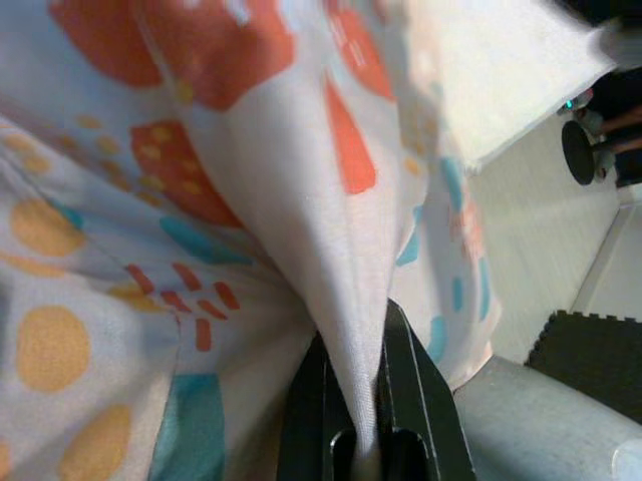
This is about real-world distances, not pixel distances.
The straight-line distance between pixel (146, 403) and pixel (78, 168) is 0.05 meters.
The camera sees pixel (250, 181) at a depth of 0.07 meters.
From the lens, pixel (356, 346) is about 0.07 meters away.
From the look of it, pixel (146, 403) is 0.08 meters from the camera.
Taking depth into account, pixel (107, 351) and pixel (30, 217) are 0.03 meters apart.
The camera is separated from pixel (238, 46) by 0.07 meters.
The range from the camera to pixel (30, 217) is 0.08 meters.
